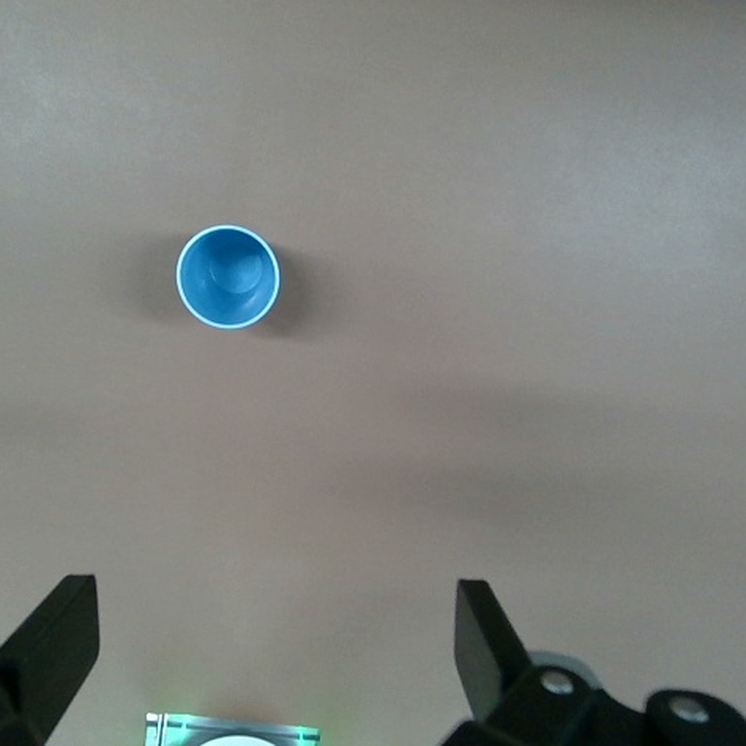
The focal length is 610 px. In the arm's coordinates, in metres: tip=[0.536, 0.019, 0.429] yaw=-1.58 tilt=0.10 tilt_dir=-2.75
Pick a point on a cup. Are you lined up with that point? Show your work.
Cup: at (229, 268)
Going straight down, the gripper lands at: (288, 337)
Error right in the image ~ -0.053 m
Error up in the image ~ 0.067 m
Image right, in the arm's axes = (cos(yaw), sin(yaw)) = (cos(-1.58), sin(-1.58)) = (-0.009, -1.000)
Image up, in the arm's axes = (-sin(yaw), cos(yaw)) = (1.000, -0.009)
Move = error right * image right + error up * image up = -0.053 * (-0.009, -1.000) + 0.067 * (1.000, -0.009) = (0.067, 0.052) m
New position = tip + move = (0.536, 0.019) + (0.067, 0.052) = (0.603, 0.071) m
Distance to move = sqrt(0.067**2 + 0.052**2) = 0.085 m
Lined up (within 0.02 m)? 0.085 >= 0.02, so no
